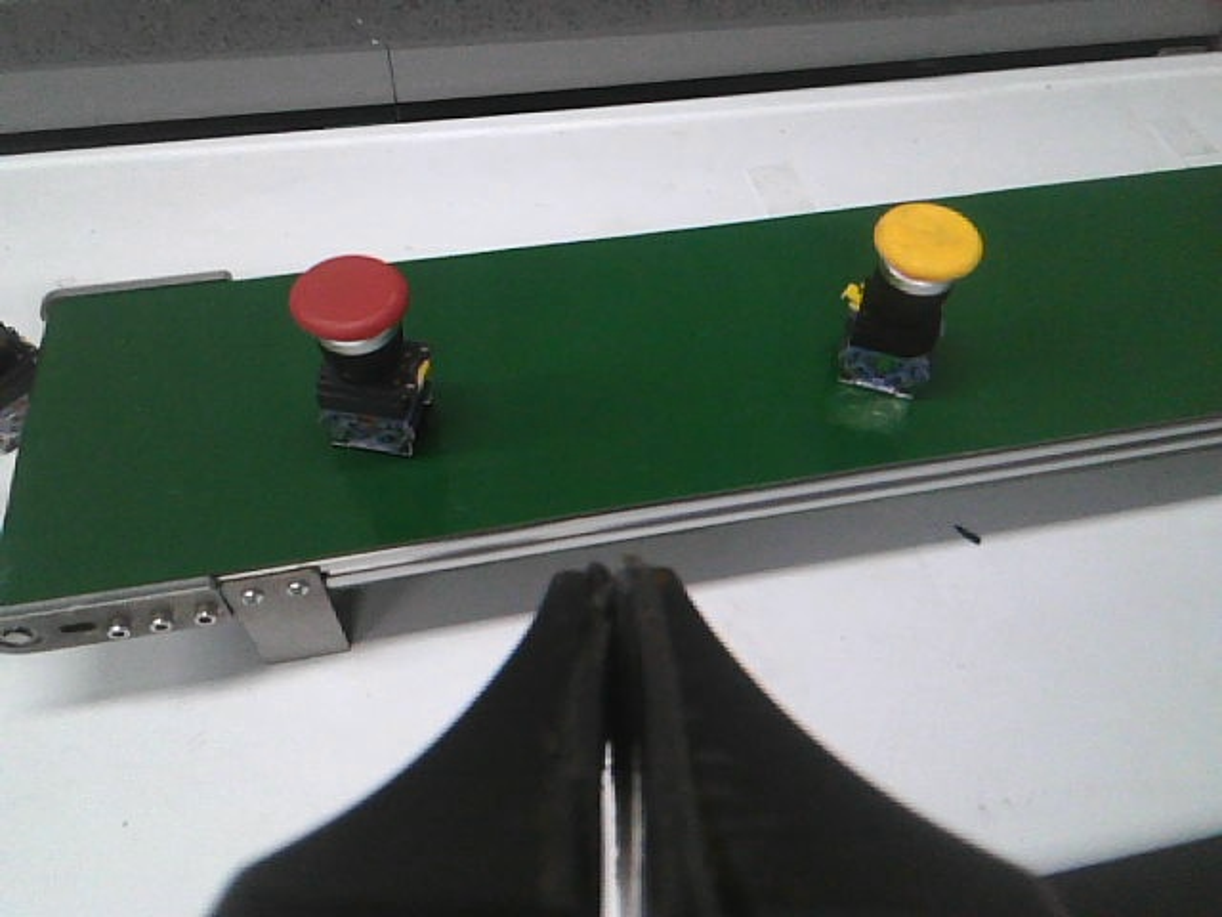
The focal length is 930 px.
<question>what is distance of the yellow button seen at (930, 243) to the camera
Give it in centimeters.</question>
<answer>Around 34.0 cm.</answer>
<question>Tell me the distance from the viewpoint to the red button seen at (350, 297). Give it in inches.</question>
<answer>Around 12.4 in.</answer>
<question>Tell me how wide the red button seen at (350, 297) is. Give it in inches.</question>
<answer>Around 1.5 in.</answer>
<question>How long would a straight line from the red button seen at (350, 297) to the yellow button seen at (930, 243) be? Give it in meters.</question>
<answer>Around 0.206 m.</answer>
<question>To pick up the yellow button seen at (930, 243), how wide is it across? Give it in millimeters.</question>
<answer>Around 37 mm.</answer>
